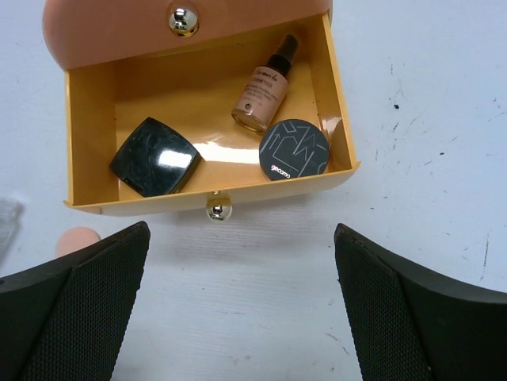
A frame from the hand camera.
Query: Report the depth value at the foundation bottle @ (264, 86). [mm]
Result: 284
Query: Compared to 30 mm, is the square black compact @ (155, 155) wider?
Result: Yes.
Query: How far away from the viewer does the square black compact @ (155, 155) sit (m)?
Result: 0.287
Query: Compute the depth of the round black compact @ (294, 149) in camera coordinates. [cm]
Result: 27.3
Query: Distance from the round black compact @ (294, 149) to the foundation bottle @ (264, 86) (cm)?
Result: 6.6
